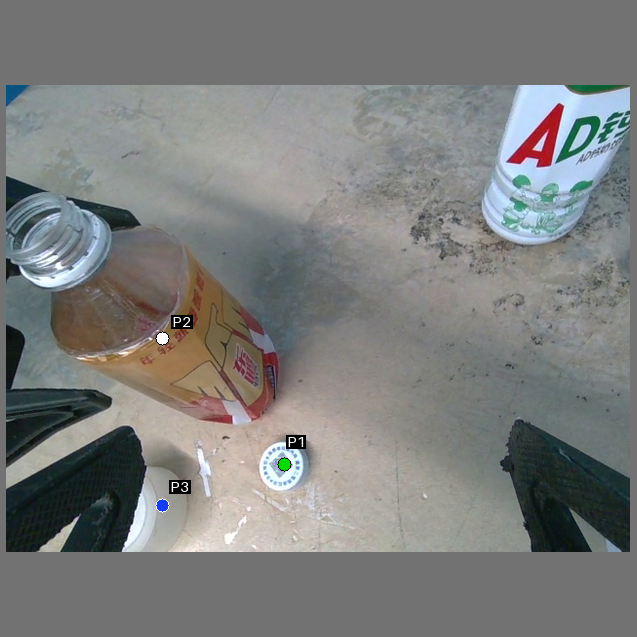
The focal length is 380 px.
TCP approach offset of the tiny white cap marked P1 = 9.9 cm
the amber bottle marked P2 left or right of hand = left
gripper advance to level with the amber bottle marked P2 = 6.0 cm
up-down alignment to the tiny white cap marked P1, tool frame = down by 12.1 cm
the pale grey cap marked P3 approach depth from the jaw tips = 8.3 cm
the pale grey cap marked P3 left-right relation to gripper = left
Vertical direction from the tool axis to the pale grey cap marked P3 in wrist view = down
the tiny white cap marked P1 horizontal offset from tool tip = left by 2.4 cm
